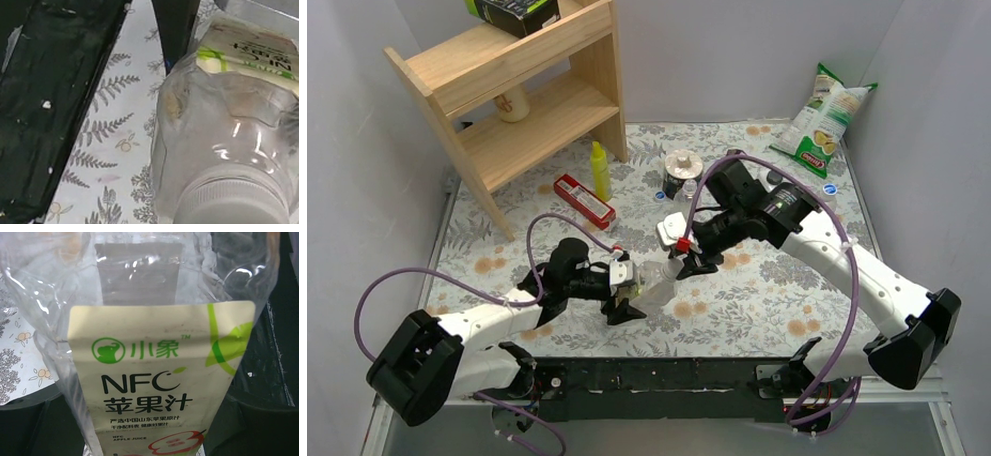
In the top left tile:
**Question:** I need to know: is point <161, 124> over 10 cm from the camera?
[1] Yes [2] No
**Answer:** 1

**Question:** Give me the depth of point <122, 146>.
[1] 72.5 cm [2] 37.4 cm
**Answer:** 2

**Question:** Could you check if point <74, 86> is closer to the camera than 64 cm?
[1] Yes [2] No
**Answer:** 1

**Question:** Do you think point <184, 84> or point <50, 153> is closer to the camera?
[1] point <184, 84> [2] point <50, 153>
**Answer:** 1

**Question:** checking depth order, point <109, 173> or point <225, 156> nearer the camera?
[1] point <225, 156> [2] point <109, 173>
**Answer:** 1

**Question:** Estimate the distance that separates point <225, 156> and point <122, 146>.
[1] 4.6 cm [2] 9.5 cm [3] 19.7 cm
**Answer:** 3

